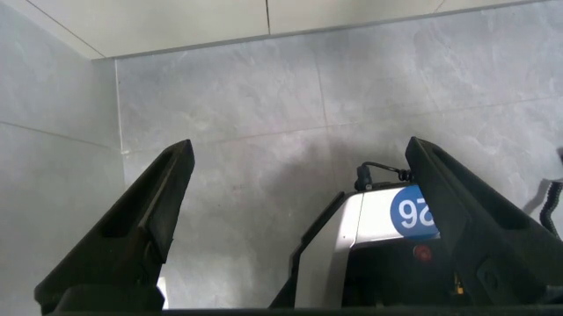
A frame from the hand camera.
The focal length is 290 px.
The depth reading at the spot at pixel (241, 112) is 74.7 centimeters.
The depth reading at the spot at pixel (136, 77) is 75.1 centimeters.
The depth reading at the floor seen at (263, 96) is 75.0 centimeters.
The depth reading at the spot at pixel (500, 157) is 74.2 centimeters.
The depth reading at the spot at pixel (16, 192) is 44.6 centimeters.
